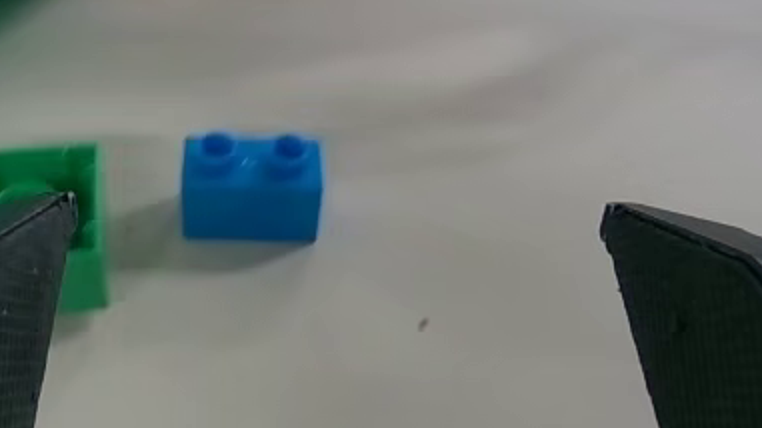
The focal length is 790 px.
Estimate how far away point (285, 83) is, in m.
0.221
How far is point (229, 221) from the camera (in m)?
0.178
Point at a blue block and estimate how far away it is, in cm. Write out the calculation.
Pixel: (253, 191)
Edges: (182, 185), (322, 189)
Apparent size = sqrt((322 - 182)^2 + (189 - 185)^2) = 140 px
Real size ≈ 3.0 cm
Depth = focal length * real size / apparent size = 790 * 3.0 / 140 = 16.9 cm
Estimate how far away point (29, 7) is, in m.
0.242
